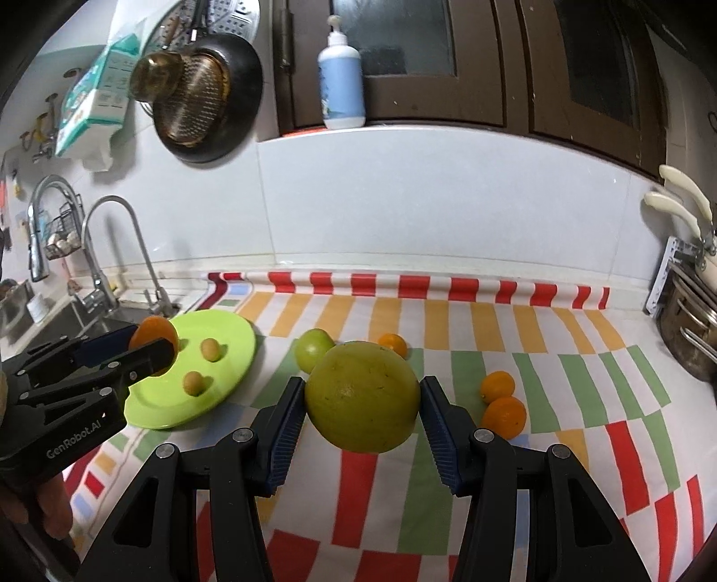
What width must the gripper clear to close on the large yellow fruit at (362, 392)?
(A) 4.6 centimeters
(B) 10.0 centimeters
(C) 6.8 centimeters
A
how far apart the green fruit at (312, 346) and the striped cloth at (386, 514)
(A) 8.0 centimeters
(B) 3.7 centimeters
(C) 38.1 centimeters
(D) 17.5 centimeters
D
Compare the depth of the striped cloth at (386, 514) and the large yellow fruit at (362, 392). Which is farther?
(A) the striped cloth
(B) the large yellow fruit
A
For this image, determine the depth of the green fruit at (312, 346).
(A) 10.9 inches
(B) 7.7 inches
A
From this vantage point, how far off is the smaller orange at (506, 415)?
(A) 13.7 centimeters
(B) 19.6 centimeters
B
